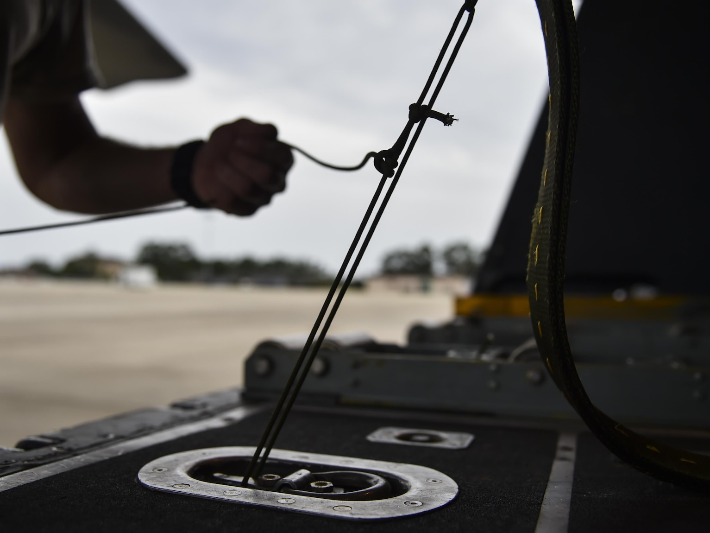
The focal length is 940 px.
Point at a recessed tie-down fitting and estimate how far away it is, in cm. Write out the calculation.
Position in the image: (303, 483)
Opposite edges: (139, 472), (455, 494)
Size in pixels = √((455 − 139)² + (494 − 472)²) = 317 px
Physical size ≈ 23.9 cm
Depth = focal length × physical size / size in pixels = 940 × 23.9 / 317 = 70.9 cm
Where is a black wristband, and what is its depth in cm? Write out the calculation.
Position in the image: (186, 174)
Opposite edges: (184, 143), (189, 204)
Size in pixels = √((189 − 184)² + (204 − 143)²) = 61 px
Physical size ≈ 5.9 cm
Depth = focal length × physical size / size in pixels = 940 × 5.9 / 61 = 90.9 cm
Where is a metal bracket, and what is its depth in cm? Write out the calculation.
Position in the image: (422, 438)
Opposite edges: (367, 435), (472, 440)
Size in pixels = √((472 − 367)² + (440 − 435)²) = 105 px
Physical size ≈ 9.3 cm
Depth = focal length × physical size / size in pixels = 940 × 9.3 / 105 = 83.3 cm
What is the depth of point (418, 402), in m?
0.932
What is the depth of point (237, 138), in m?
0.829
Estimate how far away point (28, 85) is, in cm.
105.2
